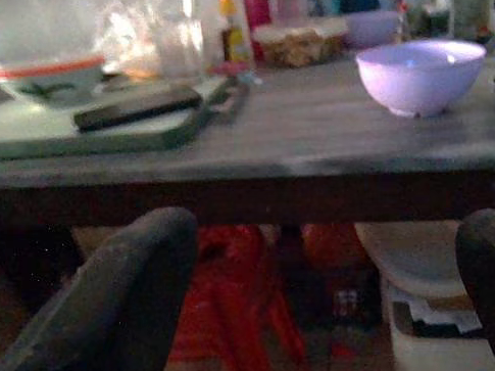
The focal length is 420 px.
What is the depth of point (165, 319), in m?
0.08
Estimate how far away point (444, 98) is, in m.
0.42
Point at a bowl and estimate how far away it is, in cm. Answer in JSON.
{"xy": [415, 79], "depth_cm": 40.1}
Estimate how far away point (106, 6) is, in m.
0.58
